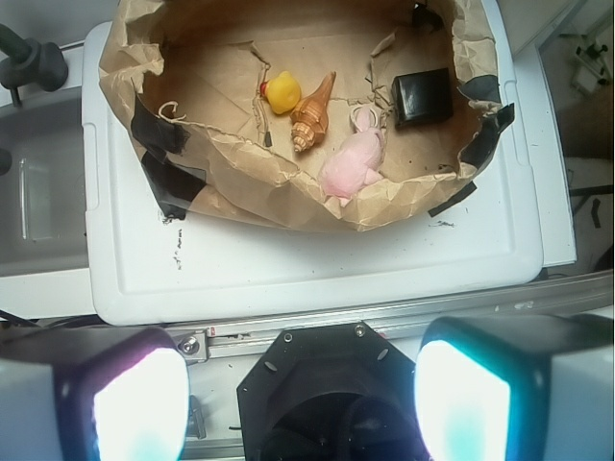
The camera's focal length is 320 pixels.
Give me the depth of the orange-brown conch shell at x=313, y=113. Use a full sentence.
The orange-brown conch shell at x=313, y=113 lies at roughly 27.5 cm from the camera.
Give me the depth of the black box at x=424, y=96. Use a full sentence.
The black box at x=424, y=96 lies at roughly 26.5 cm from the camera.
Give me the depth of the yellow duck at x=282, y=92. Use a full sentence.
The yellow duck at x=282, y=92 lies at roughly 27.7 cm from the camera.
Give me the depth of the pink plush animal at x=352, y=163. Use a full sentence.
The pink plush animal at x=352, y=163 lies at roughly 25.5 cm from the camera.
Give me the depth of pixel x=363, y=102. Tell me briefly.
Pixel x=363, y=102 lies at roughly 29.3 cm from the camera.
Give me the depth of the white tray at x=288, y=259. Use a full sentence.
The white tray at x=288, y=259 lies at roughly 29.5 cm from the camera.
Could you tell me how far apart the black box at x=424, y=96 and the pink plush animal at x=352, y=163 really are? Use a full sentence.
As the crow flies, the black box at x=424, y=96 to the pink plush animal at x=352, y=163 is 8.9 cm.
